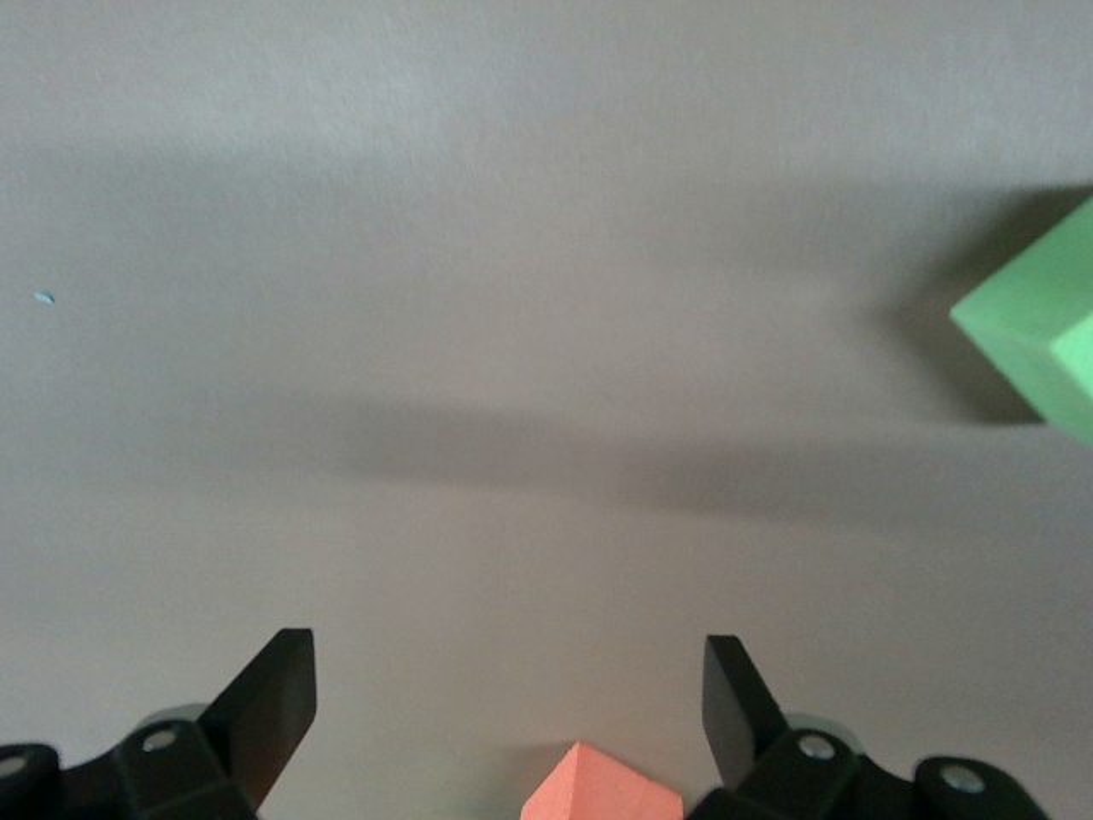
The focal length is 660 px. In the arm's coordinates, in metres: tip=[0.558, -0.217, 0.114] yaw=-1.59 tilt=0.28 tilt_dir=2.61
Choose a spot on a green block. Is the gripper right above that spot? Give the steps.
Green block: pixel (1042, 333)
Going straight down, the gripper lands at: (565, 473)
Error right in the picture ≈ 0.142 m
Error up in the picture ≈ 0.071 m
Picture right, in the arm's axes = (cos(yaw), sin(yaw)) = (cos(-1.59), sin(-1.59)) = (-0.019, -1.000)
Picture up, in the arm's axes = (-sin(yaw), cos(yaw)) = (1.000, -0.019)
Move = error right × picture right + error up × picture up = 0.142 × (-0.019, -1.000) + 0.071 × (1.000, -0.019) = (0.068, -0.143) m
Goal = tip + move = (0.558, -0.217) + (0.068, -0.143) = (0.626, -0.360) m
Length of the move = √(0.068² + (-0.143)²) = 0.158 m
Lined up (within 0.02 m)? 0.158 ≥ 0.02, so no
